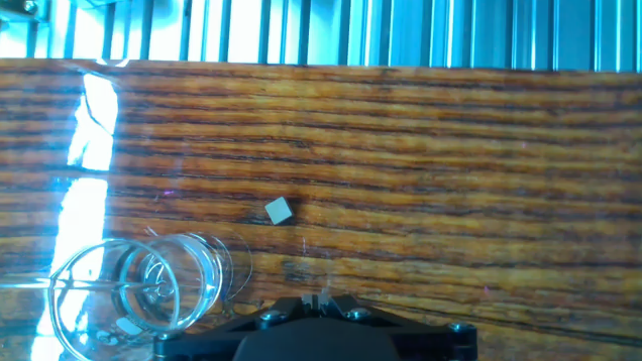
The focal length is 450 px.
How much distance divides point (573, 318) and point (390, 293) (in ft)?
0.545

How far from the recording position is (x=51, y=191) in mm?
452

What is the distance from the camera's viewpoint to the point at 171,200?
1.462 feet

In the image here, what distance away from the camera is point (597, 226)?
0.420 m

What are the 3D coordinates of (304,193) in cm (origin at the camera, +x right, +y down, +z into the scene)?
(-1.6, 1.2, 44.0)

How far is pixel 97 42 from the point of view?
462 mm

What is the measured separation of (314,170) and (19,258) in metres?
0.300

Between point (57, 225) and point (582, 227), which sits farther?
point (57, 225)

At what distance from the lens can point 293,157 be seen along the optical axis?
0.443m

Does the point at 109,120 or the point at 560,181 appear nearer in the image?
the point at 560,181

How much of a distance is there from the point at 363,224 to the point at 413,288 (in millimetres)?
75

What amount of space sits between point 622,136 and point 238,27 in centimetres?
38.2

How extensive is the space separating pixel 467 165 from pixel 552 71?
0.122 m

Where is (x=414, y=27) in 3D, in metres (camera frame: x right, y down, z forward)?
(0.092, -0.150, 0.447)

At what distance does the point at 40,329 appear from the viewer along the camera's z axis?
442mm

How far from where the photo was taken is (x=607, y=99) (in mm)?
430

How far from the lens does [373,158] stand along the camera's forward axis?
17.26 inches

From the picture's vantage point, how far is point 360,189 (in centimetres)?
43.7

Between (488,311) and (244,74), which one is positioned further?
(244,74)

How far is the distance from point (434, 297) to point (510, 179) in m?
0.131

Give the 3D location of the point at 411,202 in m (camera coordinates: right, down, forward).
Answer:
(0.086, 0.021, 0.433)
